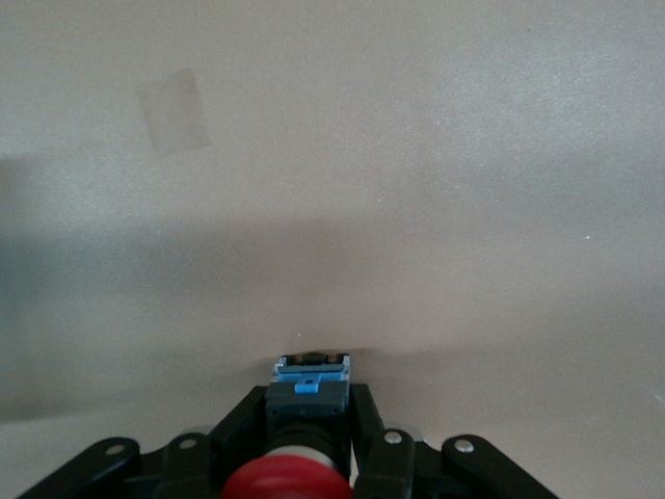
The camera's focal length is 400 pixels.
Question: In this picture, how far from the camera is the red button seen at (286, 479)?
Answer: 9.9 centimeters

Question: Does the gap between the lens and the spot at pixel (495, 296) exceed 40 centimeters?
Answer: nope

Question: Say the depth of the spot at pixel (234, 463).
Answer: 11.5 centimeters

